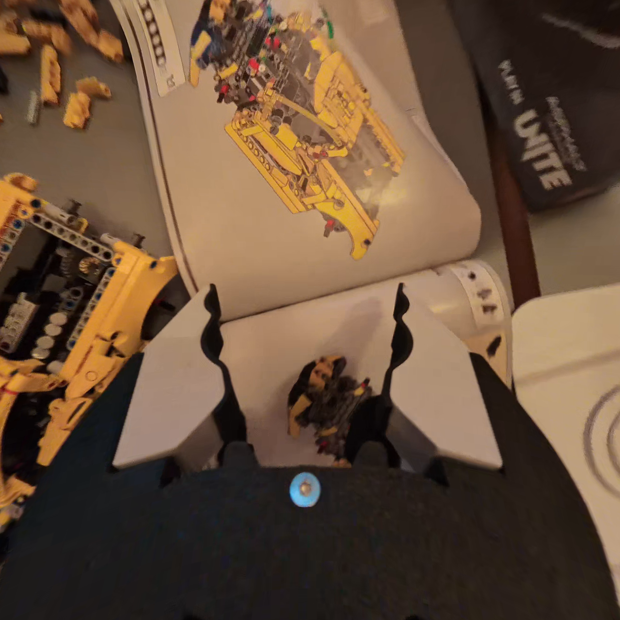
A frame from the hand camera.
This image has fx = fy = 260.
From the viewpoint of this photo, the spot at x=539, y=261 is 20 cm away.
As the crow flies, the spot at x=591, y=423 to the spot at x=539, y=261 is 12 cm.
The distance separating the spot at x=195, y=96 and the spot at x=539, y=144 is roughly 23 cm.
